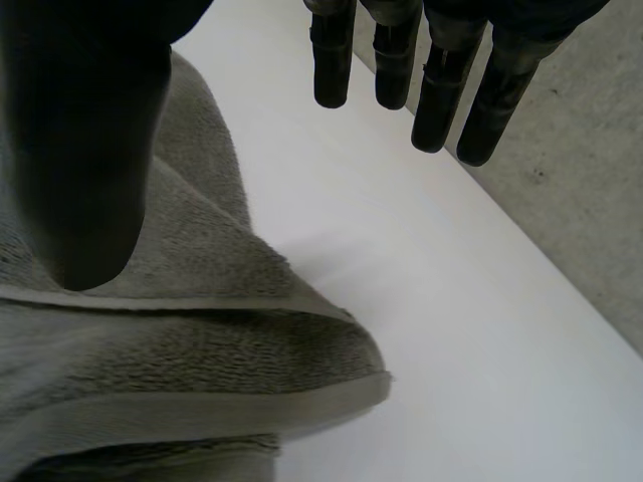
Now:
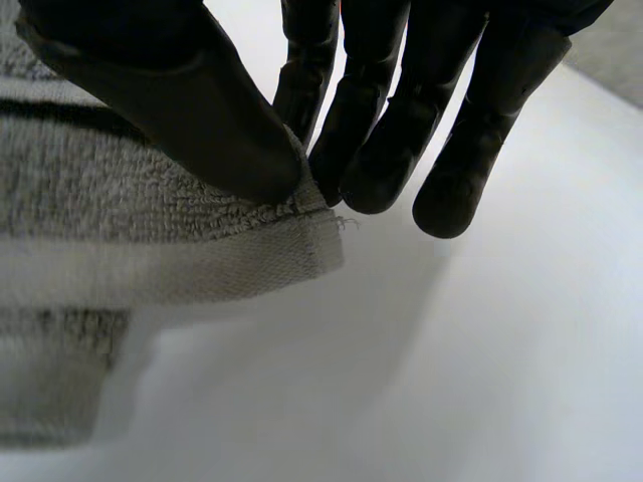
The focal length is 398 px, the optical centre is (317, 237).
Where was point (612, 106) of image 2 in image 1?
[546, 273]
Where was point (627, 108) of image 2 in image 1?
[557, 276]
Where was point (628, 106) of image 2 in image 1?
[558, 275]
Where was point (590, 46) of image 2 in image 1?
[539, 221]
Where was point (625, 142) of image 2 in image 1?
[547, 307]
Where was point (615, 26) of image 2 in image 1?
[557, 214]
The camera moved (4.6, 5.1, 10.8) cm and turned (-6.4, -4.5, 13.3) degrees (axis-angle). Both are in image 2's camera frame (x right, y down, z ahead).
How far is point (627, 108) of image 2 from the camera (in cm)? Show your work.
Match in image 1: (557, 276)
Lens distortion: small
With the camera's turn undone = (557, 276) rotated by (6.4, 4.5, -13.3) degrees = (600, 170)
Parallax in y = 170 − 108 = 62 px
Pixels from centre = 170 − 237 = -67 px
Depth = (focal length × move down − pixels from centre × move ahead) / parallax = (398 × 5.1 − (-67) × 10.8) / 62 = (2029.8 − (-723.6)) / 62 = 2753.4 / 62 = 44.4 cm
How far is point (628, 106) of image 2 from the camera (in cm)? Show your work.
Match in image 1: (558, 275)
Lens distortion: small
With the camera's turn undone = (558, 275) rotated by (6.4, 4.5, -13.3) degrees = (601, 168)
Parallax in y = 168 − 106 = 62 px
Pixels from centre = 168 − 237 = -69 px
Depth = (focal length × move down − pixels from centre × move ahead) / parallax = (398 × 5.1 − (-69) × 10.8) / 62 = (2029.8 − (-745.2)) / 62 = 2775 / 62 = 44.8 cm
